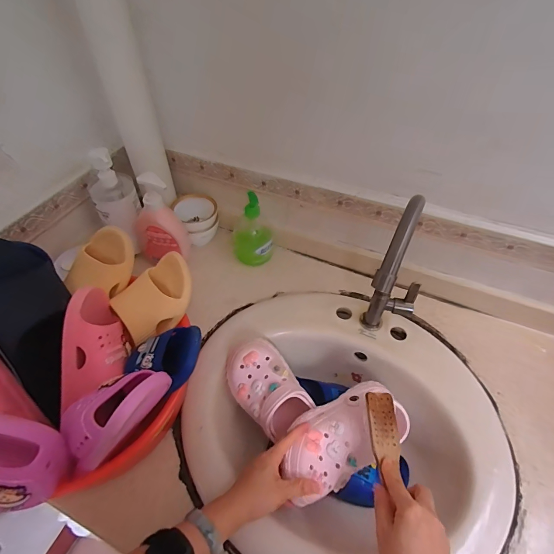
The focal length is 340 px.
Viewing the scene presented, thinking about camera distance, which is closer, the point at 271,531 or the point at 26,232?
the point at 271,531

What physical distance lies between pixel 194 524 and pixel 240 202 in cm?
58.2

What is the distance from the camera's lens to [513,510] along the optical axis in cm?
45.7

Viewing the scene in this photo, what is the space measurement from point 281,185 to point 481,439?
0.55 meters

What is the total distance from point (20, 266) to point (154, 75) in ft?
1.36

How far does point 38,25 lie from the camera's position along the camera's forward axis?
2.205 feet

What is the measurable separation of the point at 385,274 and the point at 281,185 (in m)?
0.40

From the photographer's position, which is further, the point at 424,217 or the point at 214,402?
the point at 424,217

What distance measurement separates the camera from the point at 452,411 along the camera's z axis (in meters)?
0.53

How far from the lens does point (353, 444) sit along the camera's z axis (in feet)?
1.55

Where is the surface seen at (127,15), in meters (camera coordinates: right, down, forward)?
(-0.240, -0.422, 0.550)

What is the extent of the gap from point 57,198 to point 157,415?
463 millimetres

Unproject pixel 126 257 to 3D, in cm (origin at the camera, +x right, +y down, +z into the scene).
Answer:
(-22.8, -3.0, 51.9)

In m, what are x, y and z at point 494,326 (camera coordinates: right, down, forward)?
(0.417, 0.094, 0.655)

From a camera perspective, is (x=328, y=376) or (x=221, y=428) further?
(x=328, y=376)

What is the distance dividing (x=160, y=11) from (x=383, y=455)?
2.467ft

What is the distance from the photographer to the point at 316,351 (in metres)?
0.64

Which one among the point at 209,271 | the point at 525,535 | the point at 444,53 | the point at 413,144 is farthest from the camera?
the point at 209,271

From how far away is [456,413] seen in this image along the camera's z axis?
0.52m

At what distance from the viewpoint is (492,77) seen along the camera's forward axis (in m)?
0.57

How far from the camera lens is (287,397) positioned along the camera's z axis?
0.51 meters

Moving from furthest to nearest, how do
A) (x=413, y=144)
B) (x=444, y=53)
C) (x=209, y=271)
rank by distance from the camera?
1. (x=209, y=271)
2. (x=413, y=144)
3. (x=444, y=53)

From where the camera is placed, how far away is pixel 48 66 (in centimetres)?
72.0
